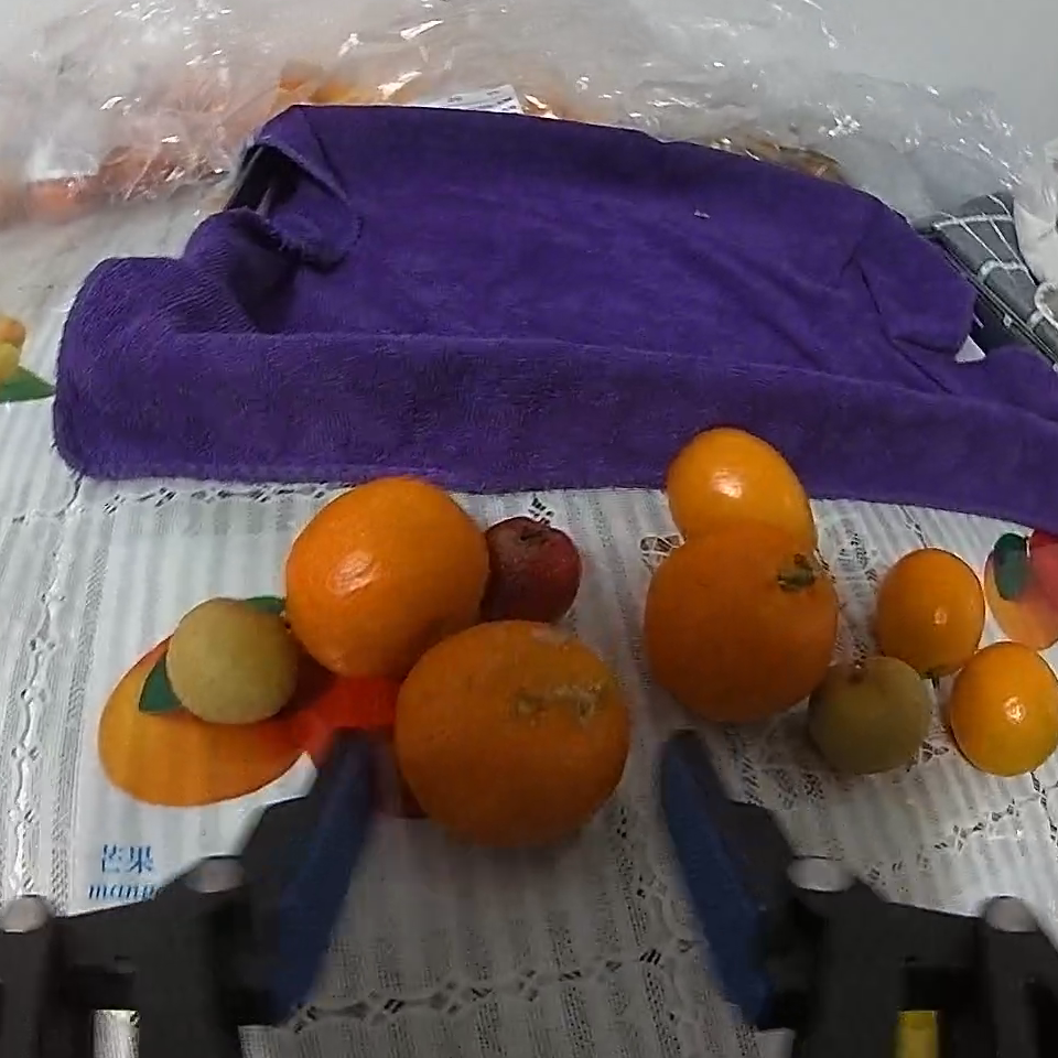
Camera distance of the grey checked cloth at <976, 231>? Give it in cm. 32.0 centimetres, roughly.
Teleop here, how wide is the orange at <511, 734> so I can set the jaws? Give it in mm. About 39 millimetres.
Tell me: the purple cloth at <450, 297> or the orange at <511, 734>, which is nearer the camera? The orange, I think.
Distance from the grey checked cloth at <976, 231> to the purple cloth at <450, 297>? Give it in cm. 35.8 centimetres
